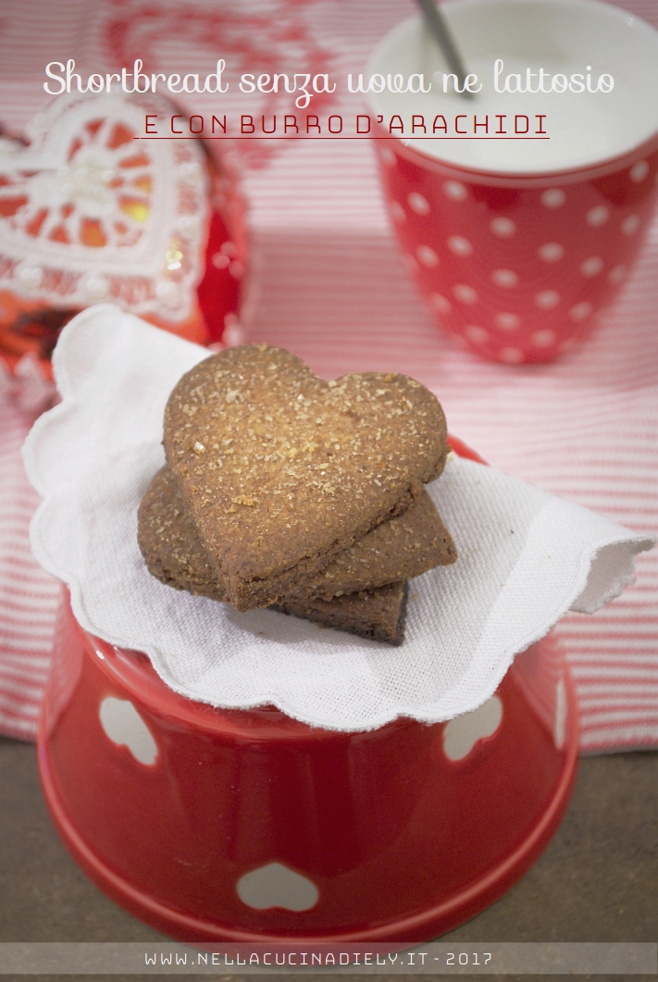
(1) What's the actual width across the red bowl with white hearts seen at (298,802), in centimeters? Just the number.
Solution: 13.5
(2) I'd like the real length of the heart-shaped cookie seen at (341,574), please. (in centimeters) Just the number.
Solution: 7.4
(3) If you stretched a string from the red bowl with white hearts seen at (298,802) straight to the heart-shaped cookie seen at (341,574), how long would it be, in centimeters? Just the number.
Solution: 6.5
(4) Estimate the distance from the camera to the heart-shaped cookie seen at (341,574). (in centimeters) Just the number.
Solution: 35.6
